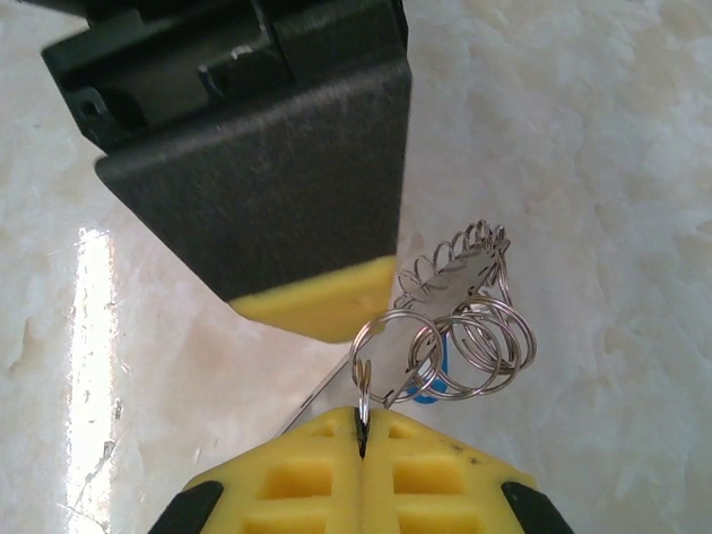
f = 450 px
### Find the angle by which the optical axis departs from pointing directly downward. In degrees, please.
18

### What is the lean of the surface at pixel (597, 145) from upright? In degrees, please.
90

